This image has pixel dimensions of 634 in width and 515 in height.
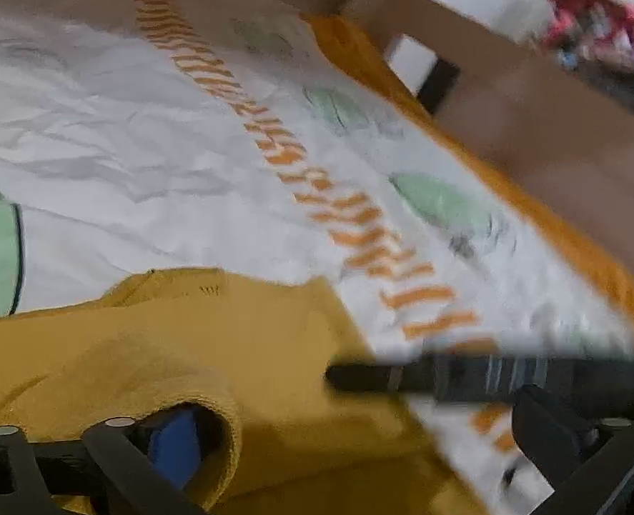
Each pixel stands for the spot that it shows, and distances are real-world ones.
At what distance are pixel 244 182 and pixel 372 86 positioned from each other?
64.3 centimetres

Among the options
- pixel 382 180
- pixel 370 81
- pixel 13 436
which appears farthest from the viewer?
pixel 370 81

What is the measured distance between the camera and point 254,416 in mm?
259

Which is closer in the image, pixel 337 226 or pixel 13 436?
pixel 13 436

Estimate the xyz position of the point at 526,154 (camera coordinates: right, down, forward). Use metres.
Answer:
(0.395, -0.199, 0.947)

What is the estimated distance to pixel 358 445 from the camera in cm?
27.0

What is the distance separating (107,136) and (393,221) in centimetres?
30.0

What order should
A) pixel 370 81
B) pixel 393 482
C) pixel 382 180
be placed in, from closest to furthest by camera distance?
pixel 393 482 → pixel 382 180 → pixel 370 81

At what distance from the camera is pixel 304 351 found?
32.0 centimetres

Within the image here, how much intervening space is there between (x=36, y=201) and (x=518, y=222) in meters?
0.634

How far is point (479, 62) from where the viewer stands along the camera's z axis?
1.034 metres

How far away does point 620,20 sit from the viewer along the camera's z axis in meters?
1.097

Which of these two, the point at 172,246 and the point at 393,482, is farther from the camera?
the point at 172,246

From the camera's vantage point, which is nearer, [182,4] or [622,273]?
[622,273]

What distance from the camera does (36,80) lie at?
459 millimetres

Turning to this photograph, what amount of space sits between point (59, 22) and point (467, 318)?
65.5 centimetres

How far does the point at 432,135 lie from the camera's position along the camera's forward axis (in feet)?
2.936

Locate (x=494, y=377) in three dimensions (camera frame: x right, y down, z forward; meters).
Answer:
(0.057, 0.039, 0.161)

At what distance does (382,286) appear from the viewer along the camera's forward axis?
43.7 cm

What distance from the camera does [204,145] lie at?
502 millimetres

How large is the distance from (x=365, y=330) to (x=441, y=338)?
0.075m

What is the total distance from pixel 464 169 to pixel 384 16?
64.2 cm

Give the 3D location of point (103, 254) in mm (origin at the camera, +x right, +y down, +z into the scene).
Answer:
(-134, -2, 317)
